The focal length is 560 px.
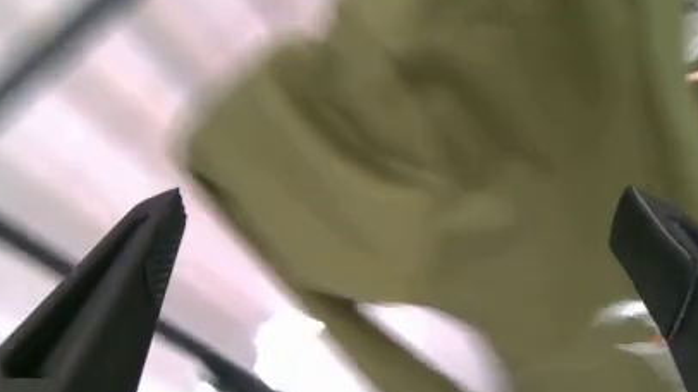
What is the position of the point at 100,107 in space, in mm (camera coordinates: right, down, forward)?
(-465, -166, 1056)

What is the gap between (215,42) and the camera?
1106mm

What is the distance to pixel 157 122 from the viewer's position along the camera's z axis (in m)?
1.12

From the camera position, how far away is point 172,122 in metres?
1.13

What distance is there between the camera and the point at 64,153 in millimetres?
1062

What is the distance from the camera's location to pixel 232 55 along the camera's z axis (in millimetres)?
1130

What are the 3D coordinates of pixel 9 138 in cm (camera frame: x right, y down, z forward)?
(-60.6, -10.3, 100.1)

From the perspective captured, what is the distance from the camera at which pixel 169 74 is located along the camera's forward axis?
1.09 metres

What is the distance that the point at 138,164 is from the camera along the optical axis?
1.14 meters

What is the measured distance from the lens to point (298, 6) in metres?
1.15

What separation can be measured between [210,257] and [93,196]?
31.3 centimetres

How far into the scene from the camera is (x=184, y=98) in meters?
1.12

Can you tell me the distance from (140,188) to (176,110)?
0.595ft

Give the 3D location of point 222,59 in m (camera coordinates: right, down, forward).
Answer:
(-0.250, -0.272, 1.127)
